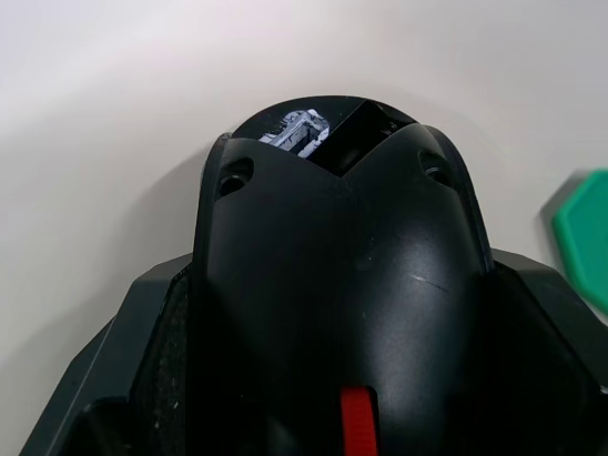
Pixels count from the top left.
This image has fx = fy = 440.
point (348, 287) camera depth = 7.6 cm
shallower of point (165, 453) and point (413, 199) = point (165, 453)
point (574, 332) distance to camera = 6.3 cm
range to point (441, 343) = 7.4 cm
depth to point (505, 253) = 9.4 cm
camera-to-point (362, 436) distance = 6.5 cm
